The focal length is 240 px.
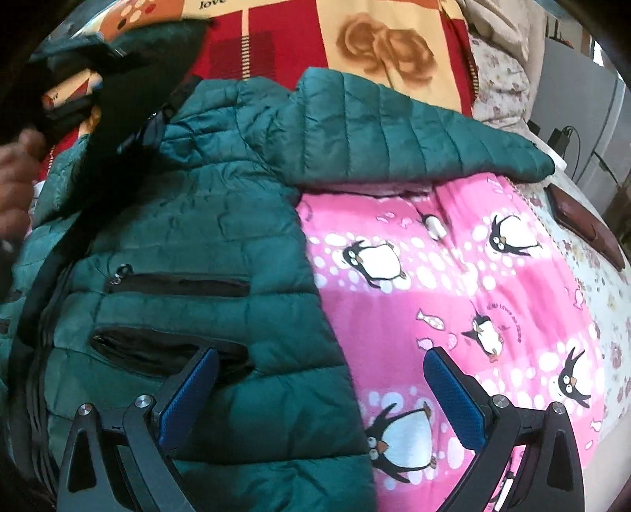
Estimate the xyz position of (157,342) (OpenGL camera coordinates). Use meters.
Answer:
(-0.091, -0.036, -0.114)

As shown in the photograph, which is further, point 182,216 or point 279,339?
point 182,216

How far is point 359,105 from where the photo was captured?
22.8 cm

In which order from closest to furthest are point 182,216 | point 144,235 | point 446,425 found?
1. point 446,425
2. point 144,235
3. point 182,216

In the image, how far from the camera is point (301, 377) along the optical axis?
114 mm

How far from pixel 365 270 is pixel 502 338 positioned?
137mm

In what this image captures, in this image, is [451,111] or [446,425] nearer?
[446,425]

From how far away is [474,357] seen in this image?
152 mm

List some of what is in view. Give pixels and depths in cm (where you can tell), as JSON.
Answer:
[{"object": "floral sheet", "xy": [592, 275]}, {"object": "pink penguin-print blanket", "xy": [454, 300], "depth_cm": 18.4}, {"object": "dark wallet-like case", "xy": [583, 220]}]

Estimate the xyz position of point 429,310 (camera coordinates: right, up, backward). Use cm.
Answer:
(8.5, -2.4, -17.1)

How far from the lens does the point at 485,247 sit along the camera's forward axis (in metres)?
0.198

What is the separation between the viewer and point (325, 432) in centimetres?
9.7

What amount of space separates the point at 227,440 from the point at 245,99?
0.373 metres

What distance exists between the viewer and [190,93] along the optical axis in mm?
256

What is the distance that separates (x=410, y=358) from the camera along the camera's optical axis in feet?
0.483

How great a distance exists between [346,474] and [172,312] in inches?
5.17

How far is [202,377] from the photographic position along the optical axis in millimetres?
89

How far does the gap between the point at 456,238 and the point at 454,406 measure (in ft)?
0.675
